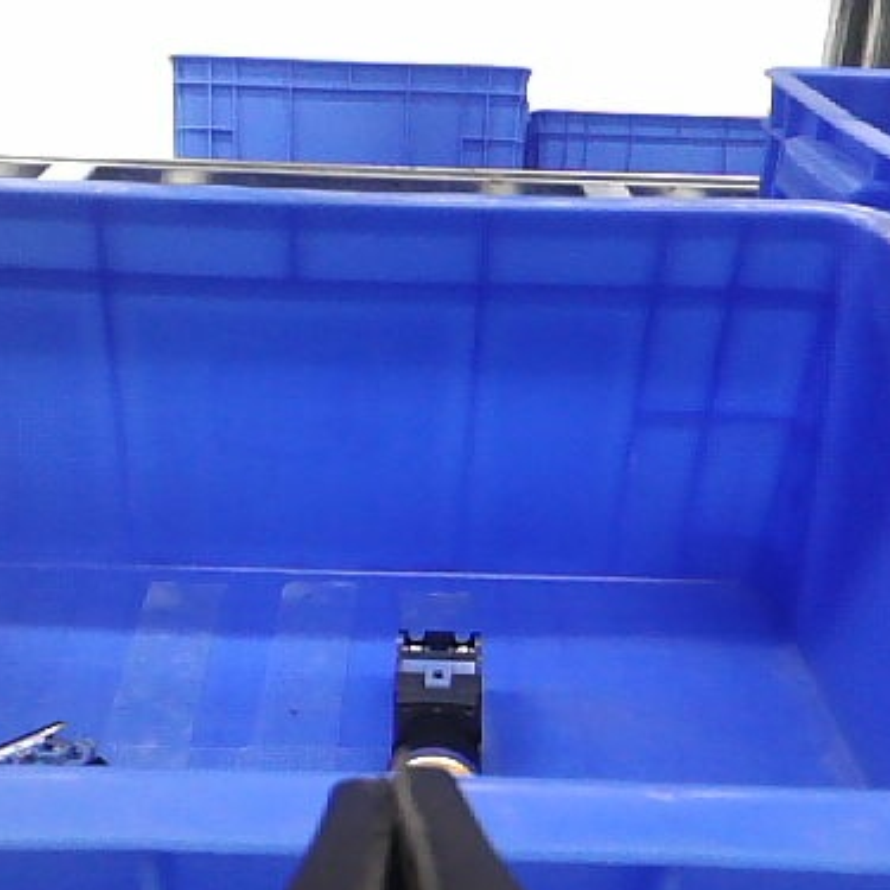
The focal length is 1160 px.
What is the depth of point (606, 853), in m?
0.145
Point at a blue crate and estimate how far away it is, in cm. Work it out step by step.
Location: (240, 107)
Endpoints: (177, 106), (526, 119)
Size in the image = sqrt((526 - 177)^2 + (119 - 106)^2) = 349 px
Physical size: about 32.5 cm
Distance = focal length * physical size / size in the image = 1160 * 32.5 / 349 = 108.0 cm
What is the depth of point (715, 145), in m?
1.235
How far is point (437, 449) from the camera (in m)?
0.437
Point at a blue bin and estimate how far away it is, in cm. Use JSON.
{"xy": [566, 141], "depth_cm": 123.8}
